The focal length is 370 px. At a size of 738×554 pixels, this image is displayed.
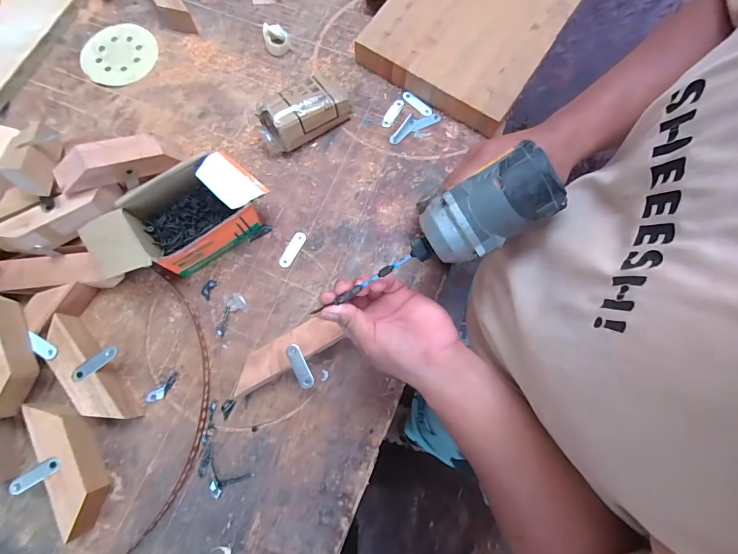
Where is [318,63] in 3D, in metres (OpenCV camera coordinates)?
(-0.083, -0.351, 0.605)

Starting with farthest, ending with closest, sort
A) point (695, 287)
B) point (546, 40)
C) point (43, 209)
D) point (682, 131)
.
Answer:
point (546, 40) > point (43, 209) > point (682, 131) > point (695, 287)

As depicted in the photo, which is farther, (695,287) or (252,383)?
(252,383)

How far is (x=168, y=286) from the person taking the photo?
0.503 m

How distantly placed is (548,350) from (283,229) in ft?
1.298

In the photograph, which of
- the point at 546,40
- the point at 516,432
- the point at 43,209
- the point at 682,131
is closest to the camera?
the point at 682,131

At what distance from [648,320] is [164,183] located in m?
0.512

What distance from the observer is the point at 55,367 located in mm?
437

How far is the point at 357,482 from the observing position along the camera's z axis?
44.6cm

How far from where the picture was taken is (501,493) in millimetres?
296

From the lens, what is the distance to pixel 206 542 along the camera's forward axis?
1.404 ft

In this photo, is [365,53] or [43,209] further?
[365,53]

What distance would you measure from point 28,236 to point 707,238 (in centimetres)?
66.2

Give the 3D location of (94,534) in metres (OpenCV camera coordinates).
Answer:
(-0.321, 0.299, 0.429)

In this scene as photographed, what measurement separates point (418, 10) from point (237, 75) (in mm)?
302

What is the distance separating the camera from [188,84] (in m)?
0.591

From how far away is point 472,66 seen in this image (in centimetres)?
54.9

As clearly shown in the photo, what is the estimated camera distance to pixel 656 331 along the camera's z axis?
170mm

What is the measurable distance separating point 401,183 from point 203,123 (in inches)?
12.71

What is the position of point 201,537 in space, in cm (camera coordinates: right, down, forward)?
(-19.6, 30.3, 43.0)

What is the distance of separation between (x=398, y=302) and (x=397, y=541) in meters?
1.160

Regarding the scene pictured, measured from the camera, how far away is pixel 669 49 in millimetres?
317

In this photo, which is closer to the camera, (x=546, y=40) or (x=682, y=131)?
(x=682, y=131)
